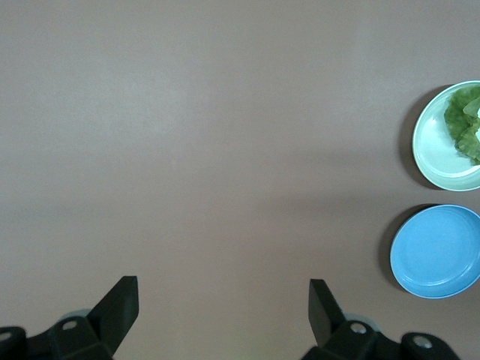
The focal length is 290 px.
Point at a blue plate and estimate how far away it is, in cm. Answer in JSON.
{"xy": [436, 247], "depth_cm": 58.0}
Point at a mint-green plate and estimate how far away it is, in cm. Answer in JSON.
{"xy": [442, 164], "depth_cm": 55.0}
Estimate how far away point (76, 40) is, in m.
0.508
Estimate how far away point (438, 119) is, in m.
0.536
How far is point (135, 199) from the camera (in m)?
0.562
